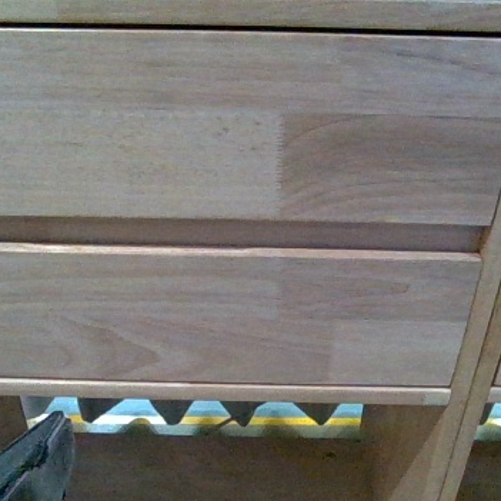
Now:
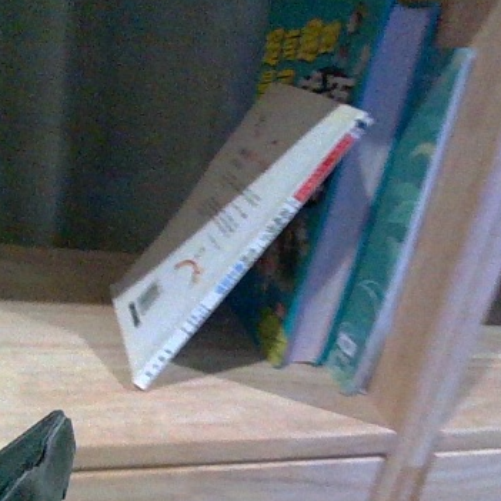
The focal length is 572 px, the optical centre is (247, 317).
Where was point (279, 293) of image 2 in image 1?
out of view
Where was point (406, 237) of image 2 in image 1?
out of view
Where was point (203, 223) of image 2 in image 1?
out of view
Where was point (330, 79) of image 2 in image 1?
out of view
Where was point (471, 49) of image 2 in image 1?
out of view
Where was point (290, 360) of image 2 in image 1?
out of view
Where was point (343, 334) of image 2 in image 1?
out of view
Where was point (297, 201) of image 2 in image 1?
out of view
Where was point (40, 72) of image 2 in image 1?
out of view
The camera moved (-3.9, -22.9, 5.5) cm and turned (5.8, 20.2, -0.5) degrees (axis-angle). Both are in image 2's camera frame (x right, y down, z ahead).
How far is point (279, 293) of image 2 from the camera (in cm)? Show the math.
Same point in image 1: out of view, so can't triangulate
Depth by eye ~ 41.3 cm
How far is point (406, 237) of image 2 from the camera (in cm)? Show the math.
Same point in image 1: out of view, so can't triangulate
Depth by eye ~ 34.7 cm
